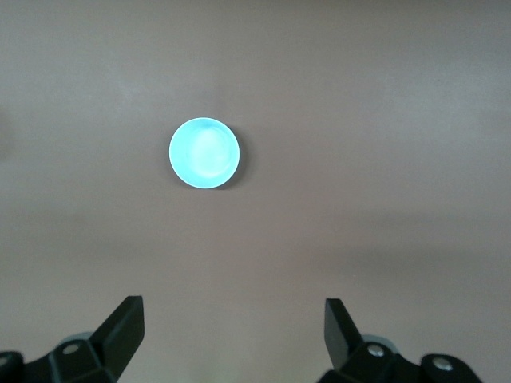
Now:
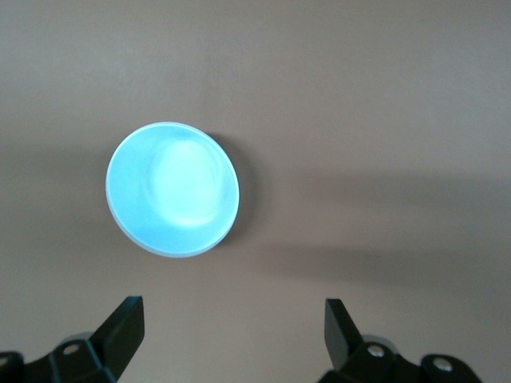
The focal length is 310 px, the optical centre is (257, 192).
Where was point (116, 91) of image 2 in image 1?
[168, 104]
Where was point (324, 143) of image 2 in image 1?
[281, 128]
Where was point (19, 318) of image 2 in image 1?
[102, 246]
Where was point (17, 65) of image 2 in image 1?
[113, 92]
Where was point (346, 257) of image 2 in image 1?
[297, 191]
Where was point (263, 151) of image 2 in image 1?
[250, 134]
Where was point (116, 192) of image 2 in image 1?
[172, 157]
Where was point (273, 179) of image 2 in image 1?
[255, 149]
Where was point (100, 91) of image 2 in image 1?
[159, 105]
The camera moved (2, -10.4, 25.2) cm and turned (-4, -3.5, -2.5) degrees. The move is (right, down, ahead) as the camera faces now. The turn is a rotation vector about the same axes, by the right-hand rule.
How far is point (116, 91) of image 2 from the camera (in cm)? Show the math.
Same point in image 1: (168, 104)
Lens distortion: small
With the camera's turn undone = (168, 104) rotated by (4, 3.5, 2.5) degrees = (191, 78)
Shift in x = 191 - 116 = 75 px
Pixels from centre = 191 - 257 = -66 px
Depth = (focal length · move right - pixels from centre · move ahead) / shift = (310 · 2 - (-66) · 25.2) / 75 = (620 - (-1663.2)) / 75 = 2283.2 / 75 = 30.4 cm
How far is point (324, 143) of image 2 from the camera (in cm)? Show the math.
Same point in image 1: (281, 128)
Lens distortion: small
With the camera's turn undone = (281, 128) rotated by (4, 3.5, 2.5) degrees = (304, 106)
Shift in y = 106 - 143 = -37 px
Pixels from centre = 106 - 192 = -86 px
Depth = (focal length · move down - pixels from centre · move ahead) / shift = (310 · (-10.4) - (-86) · 25.2) / (-37) = (-3224 - (-2167.2)) / (-37) = -1056.8 / (-37) = 28.6 cm
